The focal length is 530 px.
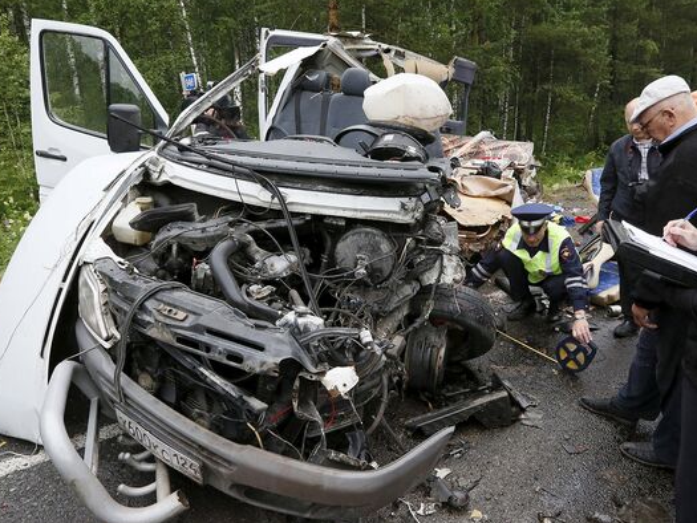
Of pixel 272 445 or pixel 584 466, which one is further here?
pixel 584 466

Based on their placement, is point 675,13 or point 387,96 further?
point 675,13

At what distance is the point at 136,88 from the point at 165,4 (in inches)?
462

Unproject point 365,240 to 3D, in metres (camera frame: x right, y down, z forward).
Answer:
(0.09, -0.10, 2.51)

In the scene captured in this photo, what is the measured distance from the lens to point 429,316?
10.1 ft

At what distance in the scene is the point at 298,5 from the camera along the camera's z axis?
45.7 feet

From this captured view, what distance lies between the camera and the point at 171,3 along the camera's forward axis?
14.2m

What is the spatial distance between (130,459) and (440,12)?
1505 cm

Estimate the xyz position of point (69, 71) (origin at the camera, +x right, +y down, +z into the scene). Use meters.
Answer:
(-2.13, -1.46, 4.26)

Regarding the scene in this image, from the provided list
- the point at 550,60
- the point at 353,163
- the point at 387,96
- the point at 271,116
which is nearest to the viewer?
the point at 353,163

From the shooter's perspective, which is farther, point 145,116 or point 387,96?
point 145,116

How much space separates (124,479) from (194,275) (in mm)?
1028

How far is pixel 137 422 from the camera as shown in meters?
1.95

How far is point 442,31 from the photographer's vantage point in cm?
1376

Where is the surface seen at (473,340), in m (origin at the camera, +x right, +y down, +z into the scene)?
(0.78, 0.49, 3.22)

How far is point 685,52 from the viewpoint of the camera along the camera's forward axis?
2027 cm

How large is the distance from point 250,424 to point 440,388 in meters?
1.65

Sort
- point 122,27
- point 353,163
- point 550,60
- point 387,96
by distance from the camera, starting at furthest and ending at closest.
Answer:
point 550,60 → point 122,27 → point 387,96 → point 353,163

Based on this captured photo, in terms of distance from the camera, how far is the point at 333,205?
252 centimetres

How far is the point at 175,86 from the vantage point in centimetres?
1543

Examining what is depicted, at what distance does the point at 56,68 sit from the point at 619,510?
478 centimetres

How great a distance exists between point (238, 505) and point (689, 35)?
77.7 feet

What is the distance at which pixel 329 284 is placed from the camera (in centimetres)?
249
